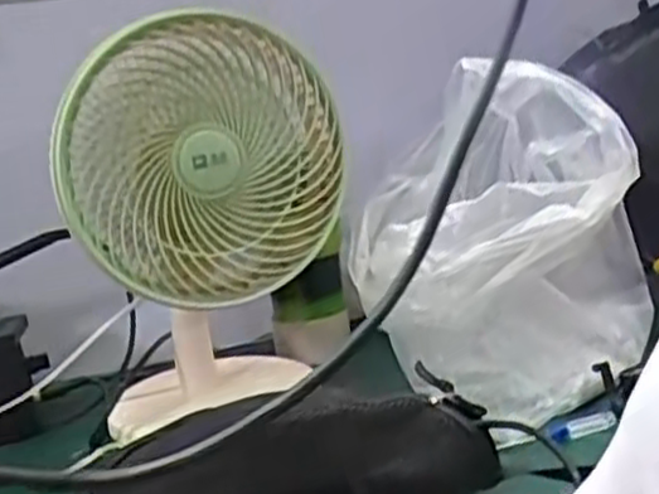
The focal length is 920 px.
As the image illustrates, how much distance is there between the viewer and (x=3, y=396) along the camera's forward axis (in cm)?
83.9

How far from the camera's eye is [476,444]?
596 mm

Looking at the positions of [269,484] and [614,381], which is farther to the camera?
[614,381]

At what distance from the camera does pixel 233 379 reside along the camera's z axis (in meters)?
0.871

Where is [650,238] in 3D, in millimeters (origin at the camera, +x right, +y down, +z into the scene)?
(330, -8, 951)

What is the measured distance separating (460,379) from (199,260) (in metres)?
0.235

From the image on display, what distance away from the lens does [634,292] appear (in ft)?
2.887

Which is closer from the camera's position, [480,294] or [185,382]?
[480,294]

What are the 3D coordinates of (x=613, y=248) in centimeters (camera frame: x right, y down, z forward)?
(26.2, 0.2, 85.6)

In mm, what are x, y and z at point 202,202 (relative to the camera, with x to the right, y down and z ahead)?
(-100, -35, 715)

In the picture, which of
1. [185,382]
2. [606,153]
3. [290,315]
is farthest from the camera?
[290,315]

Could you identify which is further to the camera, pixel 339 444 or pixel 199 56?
pixel 199 56

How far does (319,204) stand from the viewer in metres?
0.747

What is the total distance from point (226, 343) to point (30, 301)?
21.8cm

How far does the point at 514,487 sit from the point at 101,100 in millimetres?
400

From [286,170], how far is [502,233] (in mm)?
179

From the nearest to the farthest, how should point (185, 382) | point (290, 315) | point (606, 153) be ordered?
point (606, 153) → point (185, 382) → point (290, 315)

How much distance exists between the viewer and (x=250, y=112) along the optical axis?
2.457ft

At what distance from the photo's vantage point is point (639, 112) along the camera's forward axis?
0.911m

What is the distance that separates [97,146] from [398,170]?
0.952 feet

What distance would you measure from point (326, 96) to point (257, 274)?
159 millimetres

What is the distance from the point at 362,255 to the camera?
2.629 ft

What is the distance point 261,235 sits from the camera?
735 millimetres
